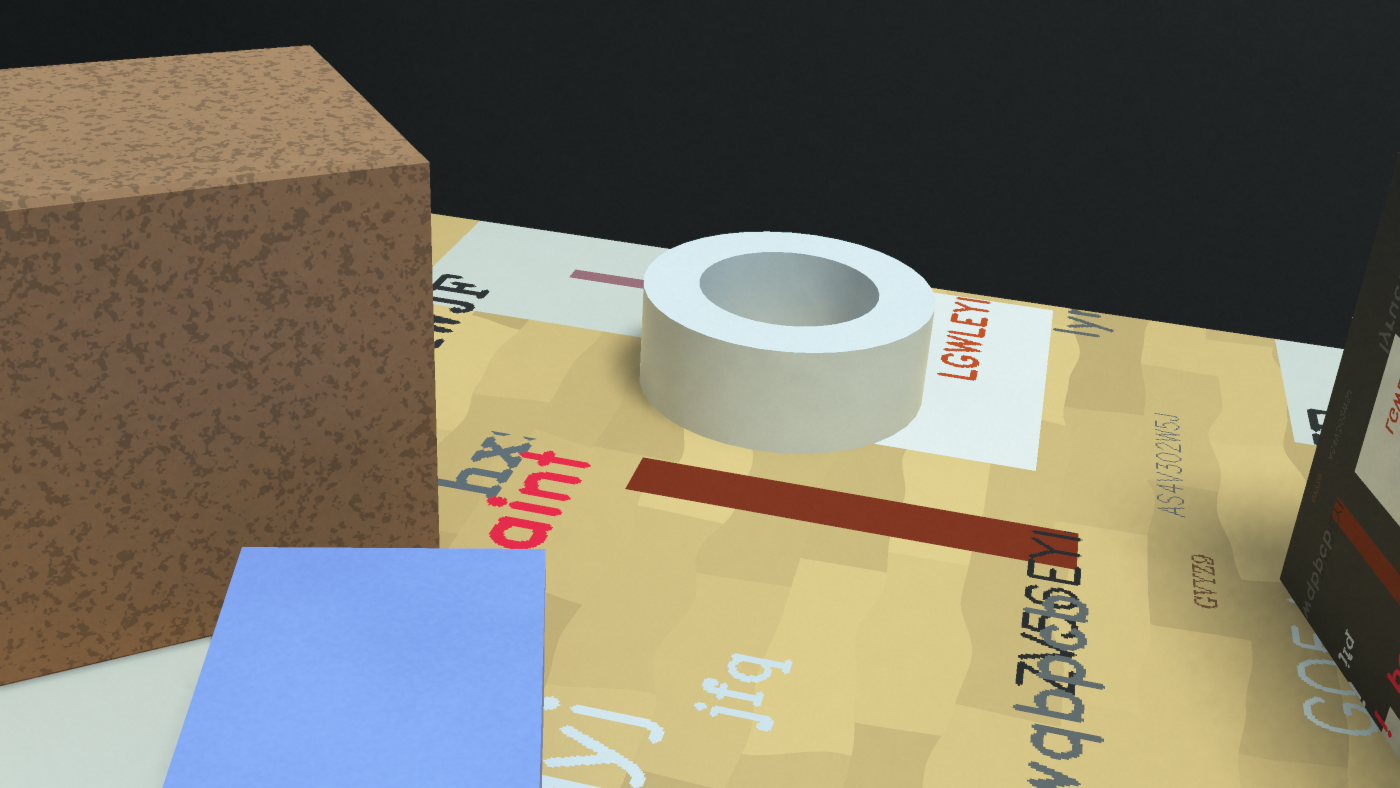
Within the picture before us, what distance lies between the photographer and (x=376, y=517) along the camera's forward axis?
0.701 ft

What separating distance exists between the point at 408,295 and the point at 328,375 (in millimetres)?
15

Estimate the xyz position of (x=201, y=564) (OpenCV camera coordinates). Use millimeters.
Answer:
(-65, 22, 204)

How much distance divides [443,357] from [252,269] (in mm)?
98

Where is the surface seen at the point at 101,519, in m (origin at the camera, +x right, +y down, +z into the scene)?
(-0.075, 0.016, 0.195)

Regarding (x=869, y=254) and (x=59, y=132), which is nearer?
(x=59, y=132)

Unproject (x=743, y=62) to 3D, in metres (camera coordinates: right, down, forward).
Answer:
(0.015, -0.114, 0.537)

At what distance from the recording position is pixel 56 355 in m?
0.18

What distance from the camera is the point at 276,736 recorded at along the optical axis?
0.16 metres

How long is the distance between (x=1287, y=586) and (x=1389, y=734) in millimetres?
34

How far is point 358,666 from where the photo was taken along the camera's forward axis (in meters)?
0.17

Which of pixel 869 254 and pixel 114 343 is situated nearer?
pixel 114 343

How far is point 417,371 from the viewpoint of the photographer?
206 mm

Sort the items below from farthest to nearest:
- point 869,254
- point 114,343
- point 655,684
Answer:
point 869,254
point 655,684
point 114,343

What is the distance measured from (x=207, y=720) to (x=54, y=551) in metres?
0.05

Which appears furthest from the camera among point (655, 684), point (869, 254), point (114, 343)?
point (869, 254)

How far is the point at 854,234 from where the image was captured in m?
0.56

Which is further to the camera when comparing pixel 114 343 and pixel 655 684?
pixel 655 684

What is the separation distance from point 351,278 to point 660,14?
14.22 inches

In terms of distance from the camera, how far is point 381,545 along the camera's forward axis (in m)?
0.22

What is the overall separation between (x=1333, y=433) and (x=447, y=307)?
0.17 metres

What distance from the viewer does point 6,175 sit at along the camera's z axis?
0.590ft

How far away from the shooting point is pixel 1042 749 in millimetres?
200
